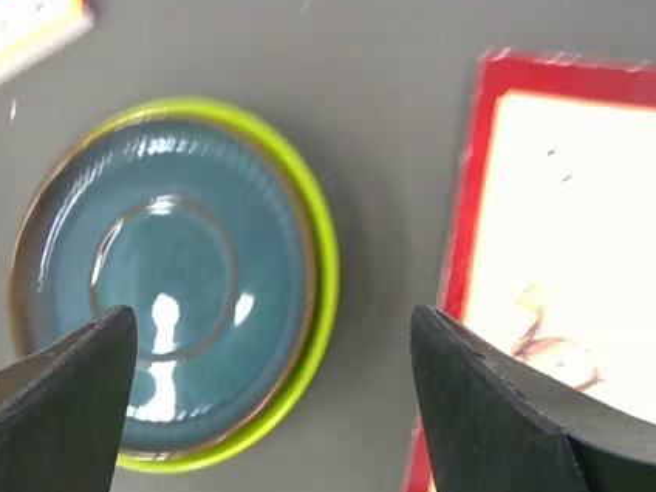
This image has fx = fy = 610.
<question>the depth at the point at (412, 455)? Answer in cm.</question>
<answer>Roughly 24.1 centimetres.</answer>
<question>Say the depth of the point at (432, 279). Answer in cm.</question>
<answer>Roughly 24.9 centimetres.</answer>
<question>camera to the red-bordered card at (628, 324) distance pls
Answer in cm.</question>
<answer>Roughly 21.6 centimetres.</answer>
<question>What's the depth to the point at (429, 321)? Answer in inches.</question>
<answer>Roughly 5.3 inches.</answer>
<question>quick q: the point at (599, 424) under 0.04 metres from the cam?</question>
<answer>No.</answer>
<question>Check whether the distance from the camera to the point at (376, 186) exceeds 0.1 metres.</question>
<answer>Yes.</answer>
